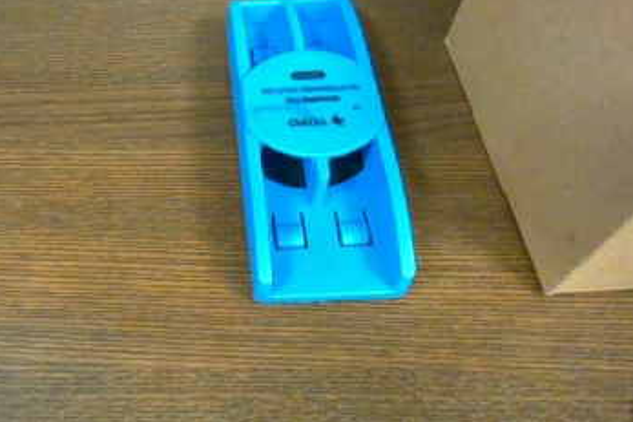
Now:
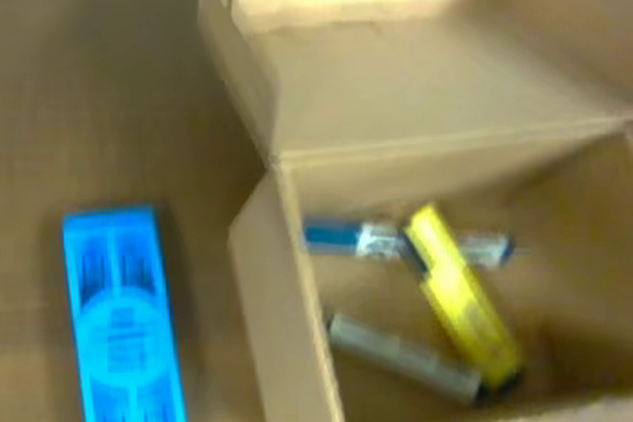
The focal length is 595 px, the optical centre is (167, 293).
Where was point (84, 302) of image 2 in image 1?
[254, 65]
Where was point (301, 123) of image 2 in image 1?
out of view
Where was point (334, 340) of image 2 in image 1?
hidden
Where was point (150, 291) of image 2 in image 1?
[348, 57]
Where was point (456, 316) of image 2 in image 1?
out of view
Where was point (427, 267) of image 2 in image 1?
out of view
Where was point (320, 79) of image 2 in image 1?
out of view
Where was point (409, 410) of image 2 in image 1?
out of view
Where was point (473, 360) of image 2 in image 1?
out of view
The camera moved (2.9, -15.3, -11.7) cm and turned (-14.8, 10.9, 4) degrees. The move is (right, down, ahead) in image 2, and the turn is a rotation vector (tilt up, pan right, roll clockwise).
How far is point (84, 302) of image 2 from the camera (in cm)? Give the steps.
Match in image 1: (254, 65)
Lens distortion: small
Without the rotation = (254, 65) rotated by (14.8, -10.9, -4) degrees = (120, -135)
Shift in y = -135 − 302 = -437 px
Pixels from centre = -135 − 293 = -428 px
Depth = (focal length × move down − pixels from centre × move ahead) ÷ shift = (595 × (-15.3) − (-428) × (-11.7)) ÷ (-437) = (-9103.5 − 5007.6) ÷ (-437) = -14111.1 ÷ (-437) = 32.3 cm
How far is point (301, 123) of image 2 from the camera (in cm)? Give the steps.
Match in image 1: out of view, so can't triangulate
Estimated depth ≈ 28.7 cm
